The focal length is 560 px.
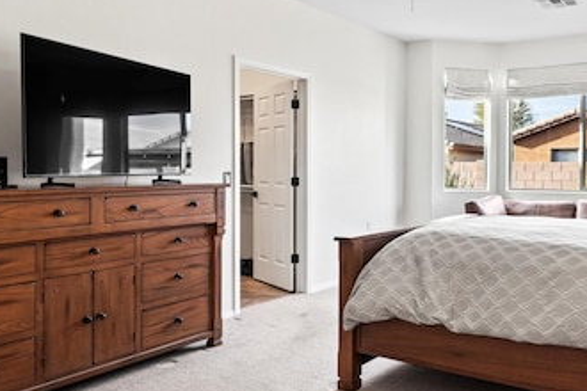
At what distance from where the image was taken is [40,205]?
115 inches

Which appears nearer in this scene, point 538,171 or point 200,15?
point 200,15

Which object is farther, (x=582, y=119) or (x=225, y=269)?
(x=582, y=119)

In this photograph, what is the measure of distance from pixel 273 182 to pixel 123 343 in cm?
253

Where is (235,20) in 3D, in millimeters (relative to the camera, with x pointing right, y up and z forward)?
(-424, 1365, 4469)

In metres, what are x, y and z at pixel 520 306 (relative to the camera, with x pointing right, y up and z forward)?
(1.01, -0.50, 2.38)

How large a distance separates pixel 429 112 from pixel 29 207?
452 cm

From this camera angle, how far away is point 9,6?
329cm

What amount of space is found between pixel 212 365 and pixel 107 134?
1.44 m

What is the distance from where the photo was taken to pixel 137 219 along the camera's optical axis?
10.9 feet

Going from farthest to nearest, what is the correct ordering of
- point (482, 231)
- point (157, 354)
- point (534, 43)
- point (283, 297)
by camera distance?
1. point (534, 43)
2. point (283, 297)
3. point (157, 354)
4. point (482, 231)

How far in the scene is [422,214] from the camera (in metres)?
6.42

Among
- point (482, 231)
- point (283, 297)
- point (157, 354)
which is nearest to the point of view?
point (482, 231)

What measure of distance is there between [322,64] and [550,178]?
297 cm

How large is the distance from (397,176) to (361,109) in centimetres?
105

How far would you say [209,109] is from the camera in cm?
433

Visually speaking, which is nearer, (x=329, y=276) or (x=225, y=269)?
(x=225, y=269)

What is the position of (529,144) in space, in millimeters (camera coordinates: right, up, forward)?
(2782, 597, 6234)

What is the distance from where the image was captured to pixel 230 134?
4.51m

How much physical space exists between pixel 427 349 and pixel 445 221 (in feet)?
3.56

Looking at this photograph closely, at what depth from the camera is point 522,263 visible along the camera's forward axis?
2458 millimetres

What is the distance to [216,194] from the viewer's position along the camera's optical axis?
378 centimetres

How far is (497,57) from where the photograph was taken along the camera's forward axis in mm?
6289
